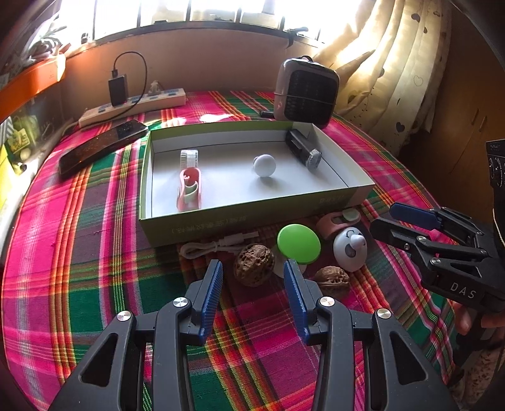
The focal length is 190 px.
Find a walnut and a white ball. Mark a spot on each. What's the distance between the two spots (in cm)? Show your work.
Walnut: pixel (254, 264), depth ≈ 12.3 cm
White ball: pixel (264, 165), depth ≈ 20.7 cm
Offset across the image ≈ 8.6 cm
Depth offset = 20.7 − 12.3 = 8.4 cm
Distance = √(offset across the image² + depth offset²) = √(8.6² + 8.4²) = 12.0 cm
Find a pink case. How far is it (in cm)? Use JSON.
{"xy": [189, 190], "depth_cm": 17.3}
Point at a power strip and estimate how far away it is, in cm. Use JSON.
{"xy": [137, 109], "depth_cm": 31.3}
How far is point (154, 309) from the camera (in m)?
0.115
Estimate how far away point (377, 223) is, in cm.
13.4
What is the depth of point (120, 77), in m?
0.255
